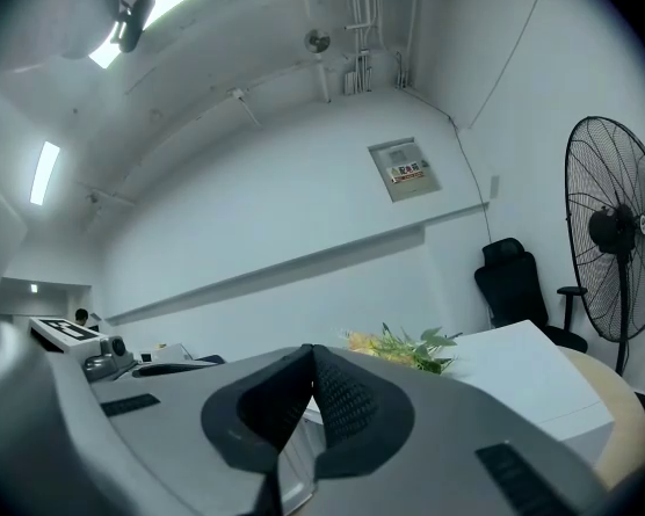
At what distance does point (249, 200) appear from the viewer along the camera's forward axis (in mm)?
1418

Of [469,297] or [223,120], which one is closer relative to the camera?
[469,297]

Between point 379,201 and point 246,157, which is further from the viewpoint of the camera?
point 246,157

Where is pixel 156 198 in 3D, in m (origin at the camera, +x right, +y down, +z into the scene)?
(-2.119, -0.770, 1.640)

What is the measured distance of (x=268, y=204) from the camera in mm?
1388

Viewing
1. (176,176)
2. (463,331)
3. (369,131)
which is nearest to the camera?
(463,331)

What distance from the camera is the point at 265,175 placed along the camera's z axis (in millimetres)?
1434

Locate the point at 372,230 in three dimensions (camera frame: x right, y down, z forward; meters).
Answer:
(0.366, -0.201, 1.239)

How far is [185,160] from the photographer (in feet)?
5.38

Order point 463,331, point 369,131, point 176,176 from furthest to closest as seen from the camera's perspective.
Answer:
point 176,176
point 369,131
point 463,331

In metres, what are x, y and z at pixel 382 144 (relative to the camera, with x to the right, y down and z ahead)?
(0.526, -0.983, 1.332)

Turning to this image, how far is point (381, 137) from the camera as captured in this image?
52.74 inches

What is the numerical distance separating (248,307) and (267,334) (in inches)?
11.08

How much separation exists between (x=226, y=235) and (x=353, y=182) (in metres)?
1.16

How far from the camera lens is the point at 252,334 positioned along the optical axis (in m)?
1.38

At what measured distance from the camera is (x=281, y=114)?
1527 mm

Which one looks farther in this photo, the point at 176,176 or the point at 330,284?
the point at 176,176

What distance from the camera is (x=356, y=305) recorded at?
131.2 centimetres

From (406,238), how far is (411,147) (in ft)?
2.67

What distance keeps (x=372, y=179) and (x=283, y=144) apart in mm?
898

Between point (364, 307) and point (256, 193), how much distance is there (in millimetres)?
1314

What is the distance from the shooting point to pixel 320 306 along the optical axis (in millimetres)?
1342

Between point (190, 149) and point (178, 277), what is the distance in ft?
4.93
